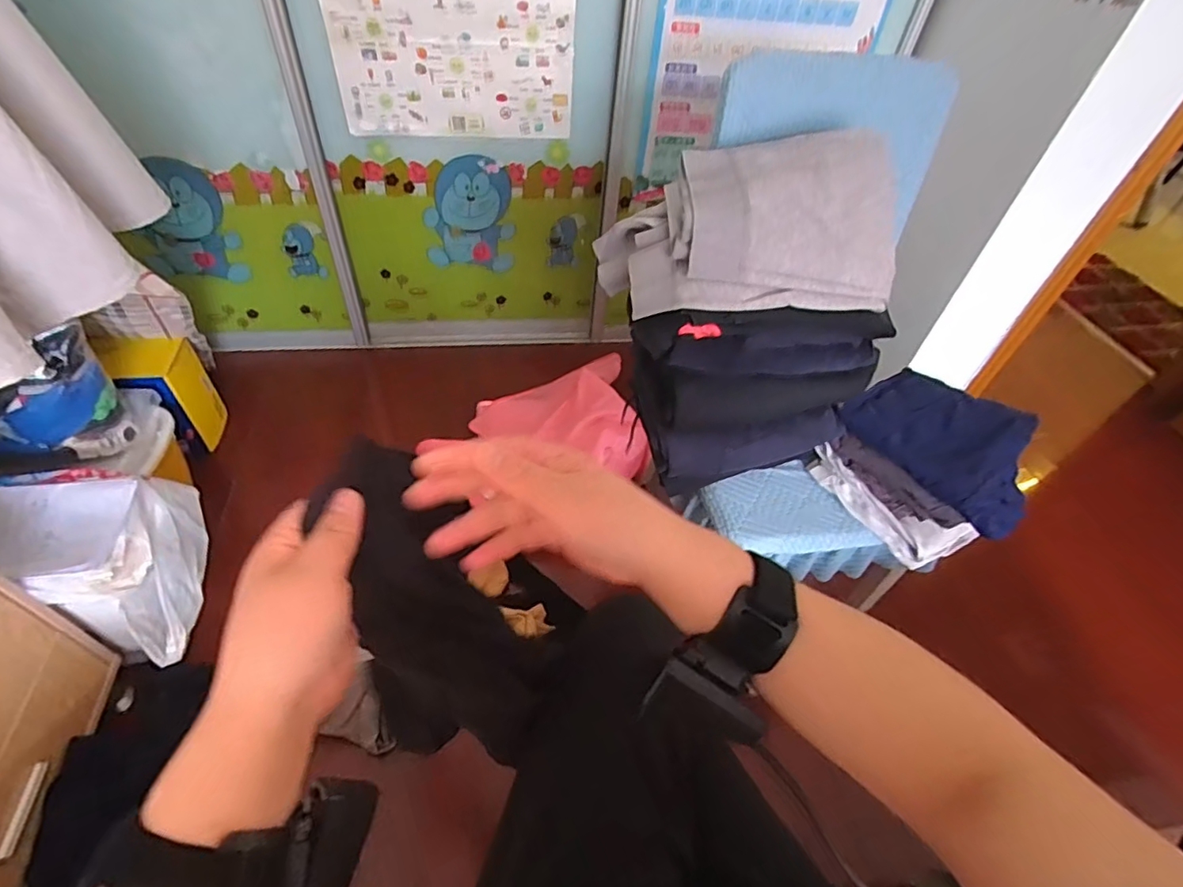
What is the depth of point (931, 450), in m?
0.831
